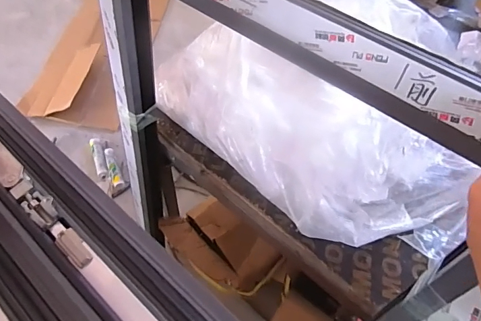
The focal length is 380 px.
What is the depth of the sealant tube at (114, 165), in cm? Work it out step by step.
Edges: (107, 147), (119, 187)
Real span ≈ 19.7 cm
Apparent span = √((119 - 107)² + (187 - 147)²) = 42 px
Depth = focal length · real span / apparent span = 380 · 19.7 / 42 = 178.2 cm
